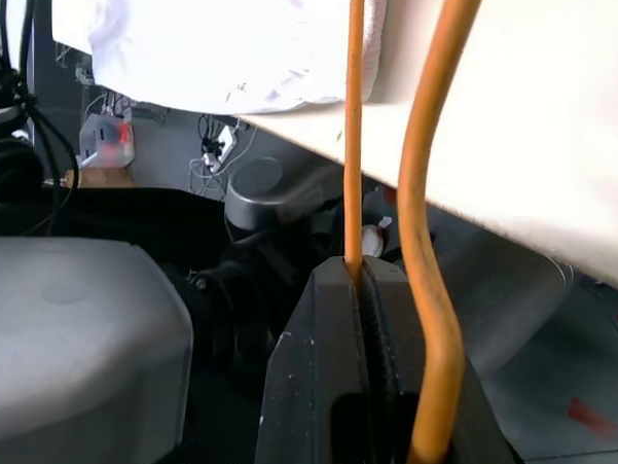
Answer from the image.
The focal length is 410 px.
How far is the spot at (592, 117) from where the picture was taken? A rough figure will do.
About 11cm.
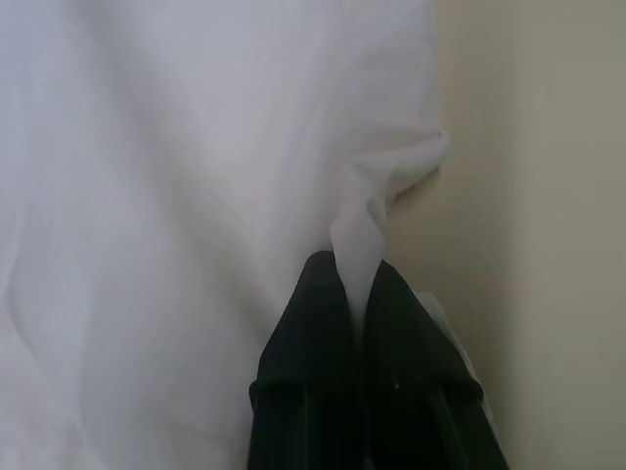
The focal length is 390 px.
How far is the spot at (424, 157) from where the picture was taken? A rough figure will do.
About 10cm.
